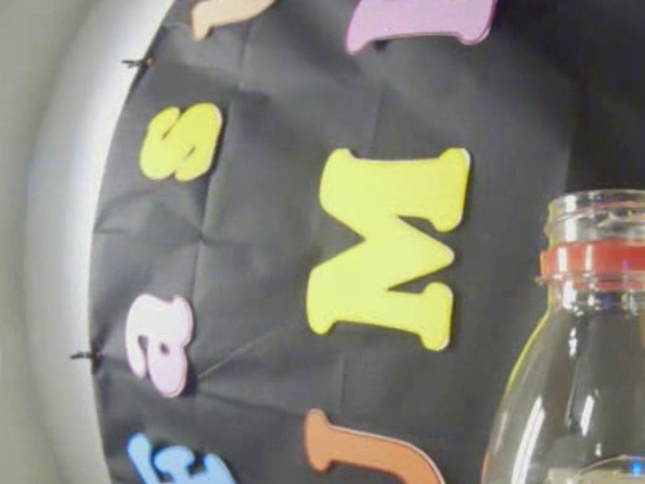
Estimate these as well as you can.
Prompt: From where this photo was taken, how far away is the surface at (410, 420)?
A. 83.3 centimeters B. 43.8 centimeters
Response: A

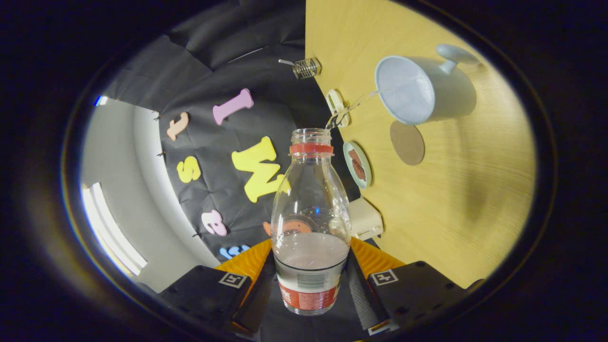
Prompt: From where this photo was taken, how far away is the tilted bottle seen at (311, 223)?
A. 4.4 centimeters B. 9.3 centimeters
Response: B

